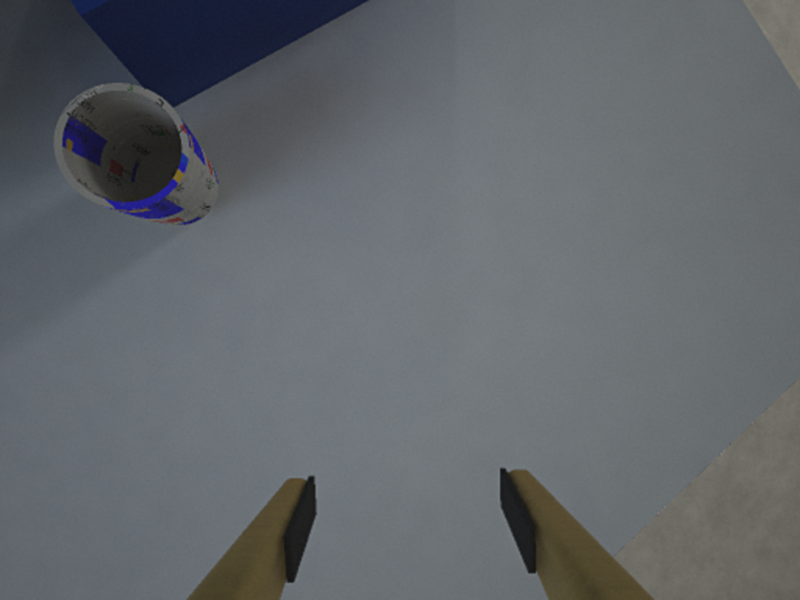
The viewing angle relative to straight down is 9°.
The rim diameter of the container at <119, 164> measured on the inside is 4 cm.
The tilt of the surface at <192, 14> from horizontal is 90°.
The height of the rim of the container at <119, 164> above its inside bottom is 6 cm.
